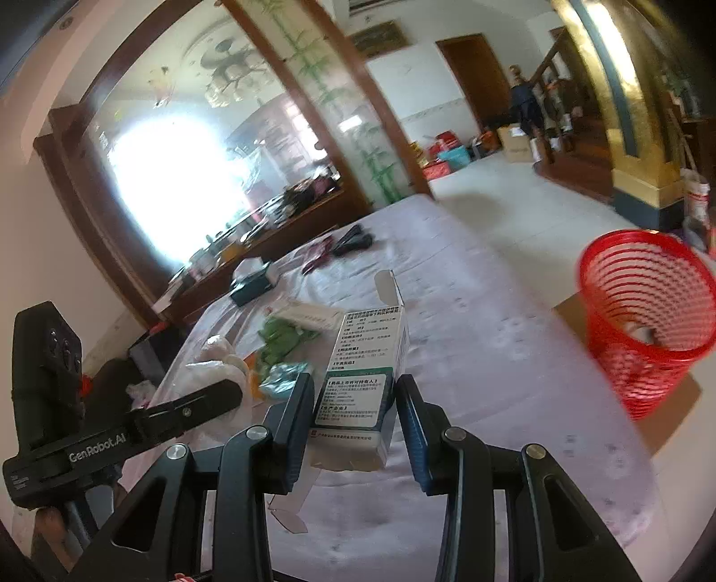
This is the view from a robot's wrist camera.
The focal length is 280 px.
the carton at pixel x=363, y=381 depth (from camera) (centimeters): 12
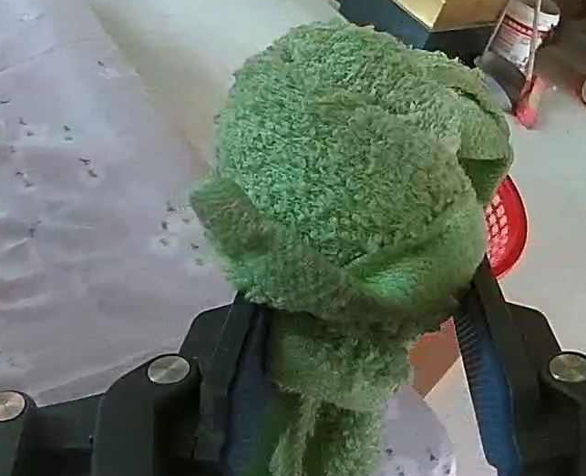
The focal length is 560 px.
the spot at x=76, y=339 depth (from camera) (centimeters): 32
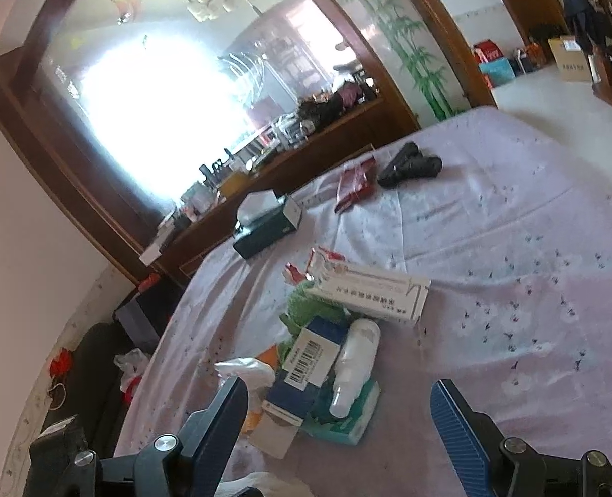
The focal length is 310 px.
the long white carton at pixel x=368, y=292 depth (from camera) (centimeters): 28
